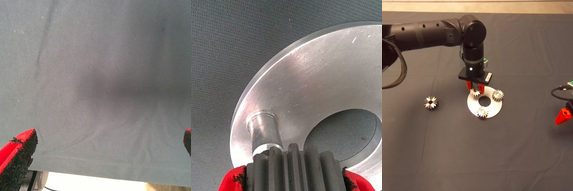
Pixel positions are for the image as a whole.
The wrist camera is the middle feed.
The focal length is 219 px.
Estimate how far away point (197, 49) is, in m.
0.100
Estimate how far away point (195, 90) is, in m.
0.111
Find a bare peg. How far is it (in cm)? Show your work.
Pixel: (264, 132)
Edges: (250, 135), (277, 129)
Size in pixels = sqrt((277 - 250)^2 + (135 - 129)^2) = 28 px
Actual size: about 1.4 cm
Depth = focal length * actual size / size in pixels = 219 * 1.4 / 28 = 10.9 cm
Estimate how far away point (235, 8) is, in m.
0.093
